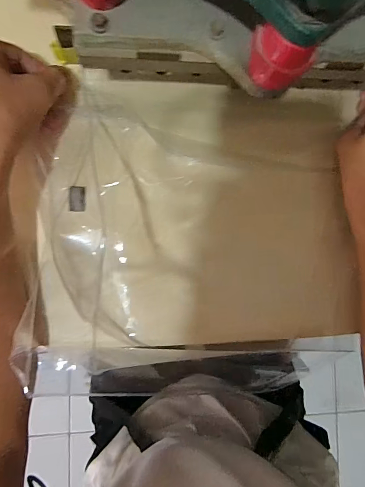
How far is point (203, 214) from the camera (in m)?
0.32
